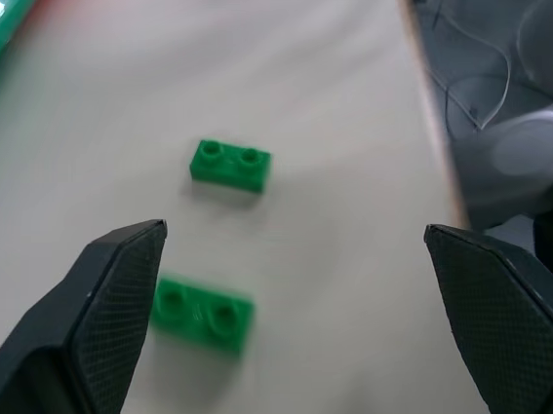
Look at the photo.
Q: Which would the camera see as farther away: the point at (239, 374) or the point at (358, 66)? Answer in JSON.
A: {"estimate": "point at (358, 66)"}
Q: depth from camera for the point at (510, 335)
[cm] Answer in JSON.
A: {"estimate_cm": 6.7}
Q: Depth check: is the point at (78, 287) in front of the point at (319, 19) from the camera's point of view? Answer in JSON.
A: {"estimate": true}
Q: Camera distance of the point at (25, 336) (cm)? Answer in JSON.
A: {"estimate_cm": 5.6}
